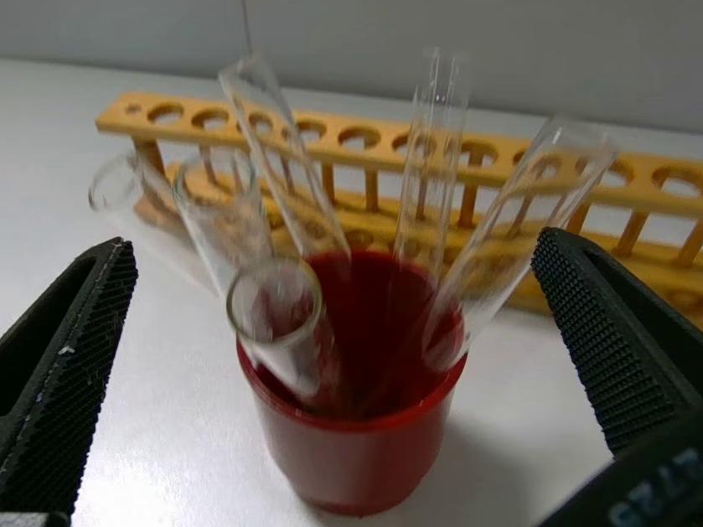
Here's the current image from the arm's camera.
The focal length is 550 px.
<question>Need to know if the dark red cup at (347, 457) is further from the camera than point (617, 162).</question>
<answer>No.</answer>
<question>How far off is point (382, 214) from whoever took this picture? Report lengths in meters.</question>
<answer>0.356 m.</answer>
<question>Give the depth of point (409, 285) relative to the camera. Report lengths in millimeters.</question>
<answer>209 mm.</answer>
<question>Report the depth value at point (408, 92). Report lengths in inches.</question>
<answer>19.6 in.</answer>
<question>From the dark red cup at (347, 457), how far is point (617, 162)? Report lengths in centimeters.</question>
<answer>18.8 cm.</answer>
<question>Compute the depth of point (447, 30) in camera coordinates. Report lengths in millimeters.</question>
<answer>450 mm.</answer>
